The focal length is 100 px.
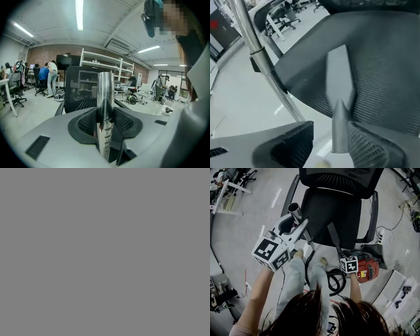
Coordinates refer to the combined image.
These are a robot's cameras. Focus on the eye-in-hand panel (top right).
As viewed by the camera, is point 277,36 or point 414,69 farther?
point 277,36

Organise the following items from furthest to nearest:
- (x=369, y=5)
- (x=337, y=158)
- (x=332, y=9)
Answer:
(x=337, y=158)
(x=332, y=9)
(x=369, y=5)

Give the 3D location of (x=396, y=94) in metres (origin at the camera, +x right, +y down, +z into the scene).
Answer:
(0.152, 0.023, 0.157)

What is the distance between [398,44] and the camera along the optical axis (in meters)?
0.20

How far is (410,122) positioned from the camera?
124mm

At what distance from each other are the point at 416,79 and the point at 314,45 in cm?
32.7

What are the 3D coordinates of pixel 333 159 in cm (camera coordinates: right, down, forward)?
(10.2, 48.6, 57.8)

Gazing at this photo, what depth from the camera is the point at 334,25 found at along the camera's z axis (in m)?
0.39

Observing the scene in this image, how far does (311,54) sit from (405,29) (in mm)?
320

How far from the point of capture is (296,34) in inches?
73.38

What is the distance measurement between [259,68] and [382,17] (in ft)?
1.46

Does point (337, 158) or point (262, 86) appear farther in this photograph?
point (262, 86)

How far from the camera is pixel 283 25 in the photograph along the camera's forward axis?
6.996 ft

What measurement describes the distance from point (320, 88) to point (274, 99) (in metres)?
1.07

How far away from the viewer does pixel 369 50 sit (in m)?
0.24

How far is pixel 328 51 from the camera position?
0.30 m

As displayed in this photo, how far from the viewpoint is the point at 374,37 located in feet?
0.82
